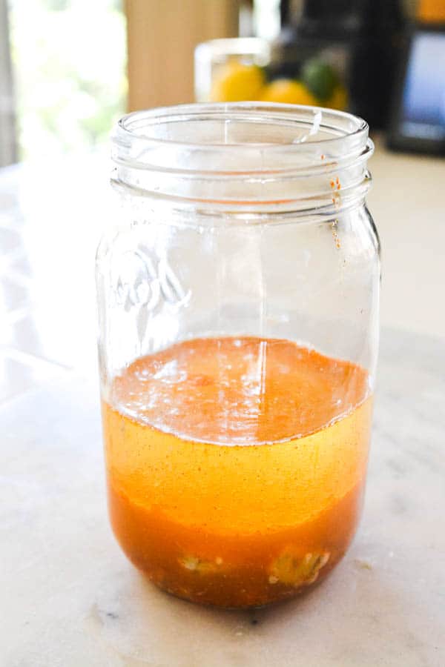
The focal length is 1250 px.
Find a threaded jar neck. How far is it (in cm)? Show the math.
Location: (243, 158)
Endpoints: (112, 151), (366, 162)
Size in pixels = √((366 - 112)² + (162 - 151)²) = 254 px
Actual size ≈ 8.4 cm
Distance = focal length · actual size / size in pixels = 1250 · 8.4 / 254 = 41.3 cm
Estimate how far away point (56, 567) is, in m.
0.447
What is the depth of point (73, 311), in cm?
66.6
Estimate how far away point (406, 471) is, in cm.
50.7
